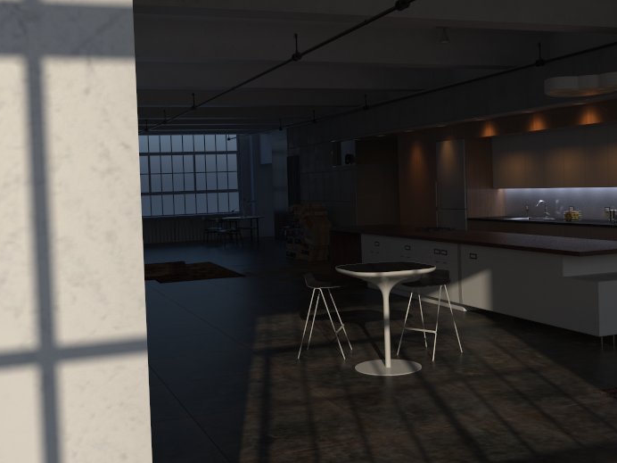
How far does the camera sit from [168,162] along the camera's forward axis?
86.9ft

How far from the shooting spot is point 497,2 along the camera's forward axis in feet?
28.5

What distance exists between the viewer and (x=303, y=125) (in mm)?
19960

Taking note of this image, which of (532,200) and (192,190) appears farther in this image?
(192,190)

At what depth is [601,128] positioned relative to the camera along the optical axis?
37.6 feet

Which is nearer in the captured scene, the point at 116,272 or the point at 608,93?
the point at 116,272

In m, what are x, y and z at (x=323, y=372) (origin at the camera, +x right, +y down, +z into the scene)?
(0.14, 1.30, 7.33)

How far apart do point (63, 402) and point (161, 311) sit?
32.3 feet

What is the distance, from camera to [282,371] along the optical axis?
7.42 m

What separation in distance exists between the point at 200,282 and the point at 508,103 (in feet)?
21.2

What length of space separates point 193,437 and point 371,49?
728 cm

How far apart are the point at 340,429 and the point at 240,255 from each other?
14.6m

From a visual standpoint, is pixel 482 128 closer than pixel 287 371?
No

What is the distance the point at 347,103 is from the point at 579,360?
11030 millimetres

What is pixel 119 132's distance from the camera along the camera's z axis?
1.66m

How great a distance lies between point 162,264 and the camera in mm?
18072

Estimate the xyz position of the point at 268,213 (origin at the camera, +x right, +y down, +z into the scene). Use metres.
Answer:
(-1.37, -0.62, 27.29)

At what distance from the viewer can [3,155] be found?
5.18ft

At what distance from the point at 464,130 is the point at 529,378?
775 centimetres

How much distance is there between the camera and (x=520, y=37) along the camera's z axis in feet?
40.2

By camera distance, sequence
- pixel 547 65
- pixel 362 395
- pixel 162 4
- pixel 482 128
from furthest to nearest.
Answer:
pixel 482 128 > pixel 547 65 > pixel 162 4 > pixel 362 395

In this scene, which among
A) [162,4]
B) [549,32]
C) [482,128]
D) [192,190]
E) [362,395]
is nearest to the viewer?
[362,395]

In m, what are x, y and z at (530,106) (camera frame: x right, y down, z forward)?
(3.20, -1.80, 11.31)
